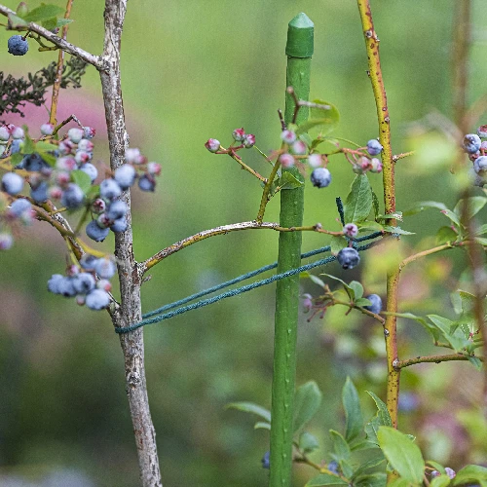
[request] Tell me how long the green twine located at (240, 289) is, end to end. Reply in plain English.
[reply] 15.8 cm, roughly.
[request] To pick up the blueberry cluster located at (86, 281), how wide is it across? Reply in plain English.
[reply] roughly 3.2 cm
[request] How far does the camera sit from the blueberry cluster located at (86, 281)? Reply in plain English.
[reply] Roughly 53.1 cm from the viewpoint.
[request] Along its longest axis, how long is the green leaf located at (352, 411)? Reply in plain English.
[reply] Estimated 4.0 cm.
